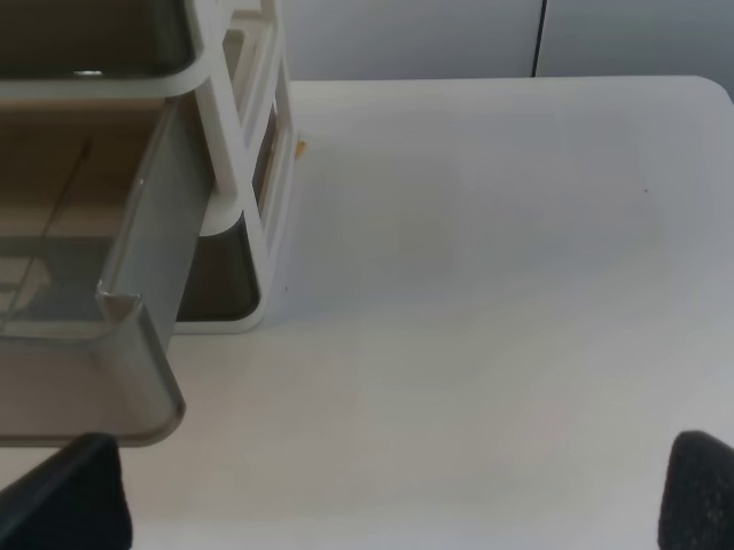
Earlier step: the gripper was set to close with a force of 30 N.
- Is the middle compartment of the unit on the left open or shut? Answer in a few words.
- It is open.
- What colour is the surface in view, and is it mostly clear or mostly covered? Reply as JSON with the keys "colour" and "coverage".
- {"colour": "white", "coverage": "mostly clear"}
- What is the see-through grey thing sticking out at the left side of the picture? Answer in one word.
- Drawer
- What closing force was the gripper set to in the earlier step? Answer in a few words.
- 30 N
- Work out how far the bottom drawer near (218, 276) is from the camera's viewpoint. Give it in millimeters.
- It's about 438 millimeters away.
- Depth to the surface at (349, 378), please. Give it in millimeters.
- 444 millimeters, roughly.
